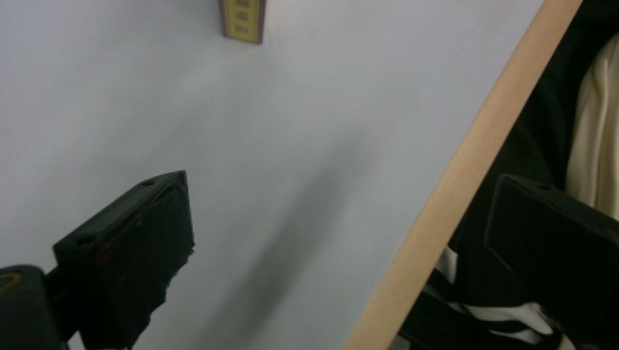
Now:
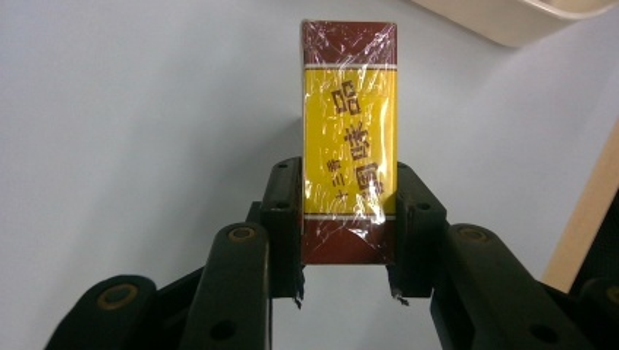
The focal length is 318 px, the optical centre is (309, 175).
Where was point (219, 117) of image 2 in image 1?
out of view
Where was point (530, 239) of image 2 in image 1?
[445, 119]
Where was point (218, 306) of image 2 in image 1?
on the gripper
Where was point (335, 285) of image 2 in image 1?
[240, 124]
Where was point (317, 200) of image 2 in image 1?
out of view
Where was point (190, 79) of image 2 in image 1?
out of view
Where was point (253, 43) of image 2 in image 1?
out of view
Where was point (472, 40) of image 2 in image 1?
out of view
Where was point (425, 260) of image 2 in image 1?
on the gripper
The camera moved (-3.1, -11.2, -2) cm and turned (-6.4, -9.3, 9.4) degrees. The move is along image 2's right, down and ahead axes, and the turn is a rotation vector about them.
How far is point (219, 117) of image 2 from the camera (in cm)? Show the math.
Match in image 1: out of view, so can't triangulate
Estimated depth ≈ 19.9 cm
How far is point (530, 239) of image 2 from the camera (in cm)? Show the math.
Match in image 1: (445, 119)
Lens distortion: small
Without the rotation = (445, 119) rotated by (6.4, 9.3, -9.4) degrees = (501, 46)
Parallax in y = 46 − 239 = -193 px
Pixels from centre = 46 − 175 = -129 px
Depth = (focal length × move down − pixels from centre × move ahead) / parallax = (318 × (-11.2) − (-129) × (-2)) / (-193) = (-3561.6 − 258) / (-193) = -3819.6 / (-193) = 19.8 cm
